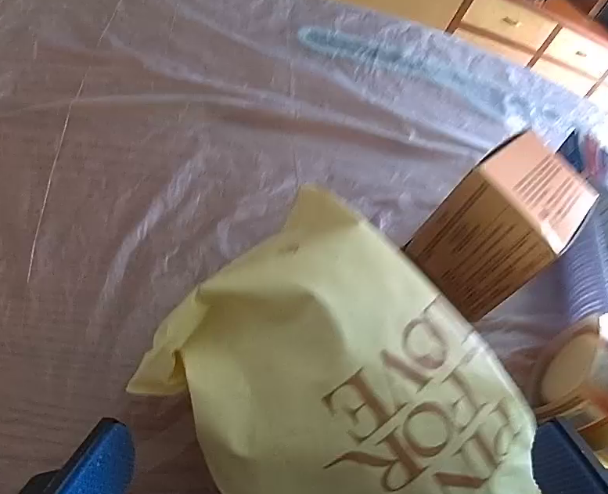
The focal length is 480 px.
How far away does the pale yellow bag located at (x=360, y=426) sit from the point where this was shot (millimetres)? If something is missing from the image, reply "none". 105
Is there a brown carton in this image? yes
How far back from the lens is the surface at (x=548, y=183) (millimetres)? 160
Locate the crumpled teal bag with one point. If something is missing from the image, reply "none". none
